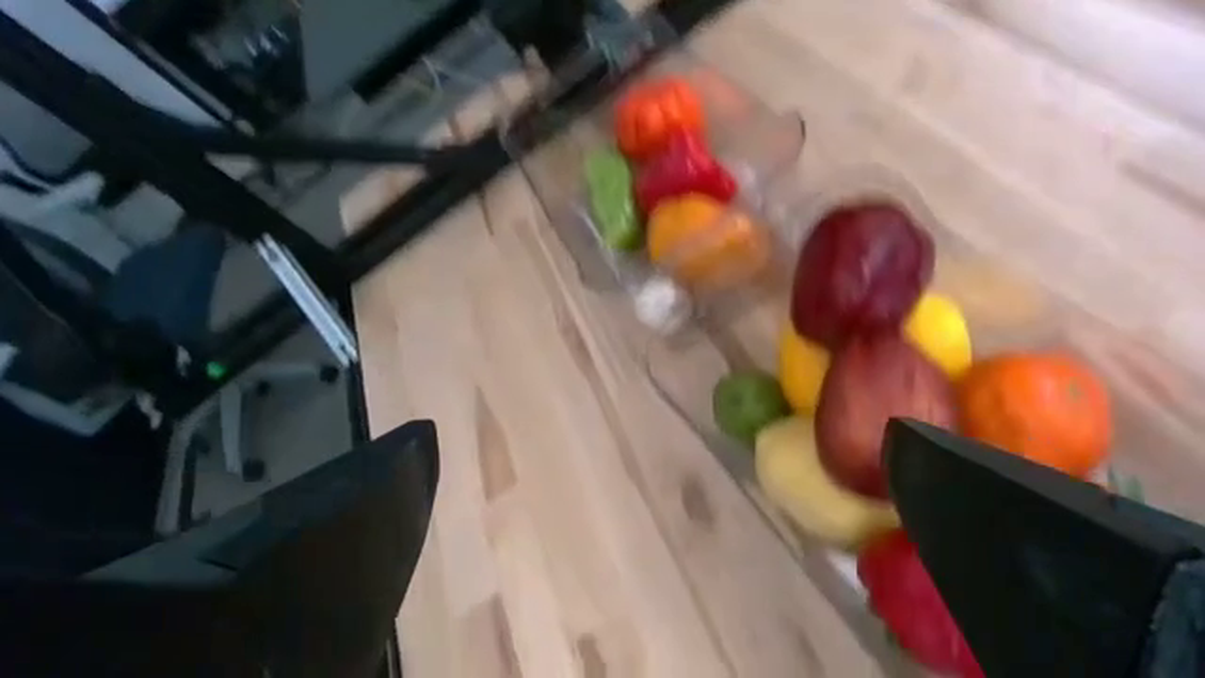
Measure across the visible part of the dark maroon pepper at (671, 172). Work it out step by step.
Actual size ≈ 6.9 cm
Endpoints: (636, 178), (720, 165)
Size in pixels = √((720 - 636)² + (178 - 165)²) = 85 px
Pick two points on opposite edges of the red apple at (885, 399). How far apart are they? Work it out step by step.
Actual size ≈ 6.4 cm
Endpoints: (824, 467), (923, 358)
Size in pixels = √((923 - 824)² + (467 - 358)²) = 147 px
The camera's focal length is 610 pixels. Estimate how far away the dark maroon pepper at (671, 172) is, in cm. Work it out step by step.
Distance from the camera = focal length · actual size / size in pixels = 610 · 6.9 / 85 = 49.5 cm
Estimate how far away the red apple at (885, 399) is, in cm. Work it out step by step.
Distance from the camera = focal length · actual size / size in pixels = 610 · 6.4 / 147 = 26.6 cm
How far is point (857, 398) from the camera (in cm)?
26.7
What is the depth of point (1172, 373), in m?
0.313
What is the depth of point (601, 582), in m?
0.402
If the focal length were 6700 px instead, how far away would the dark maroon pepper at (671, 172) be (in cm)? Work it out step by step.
Distance from the camera = focal length · actual size / size in pixels = 6700 · 6.9 / 85 = 543.9 cm
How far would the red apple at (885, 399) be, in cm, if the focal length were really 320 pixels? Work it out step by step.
Distance from the camera = focal length · actual size / size in pixels = 320 · 6.4 / 147 = 13.9 cm
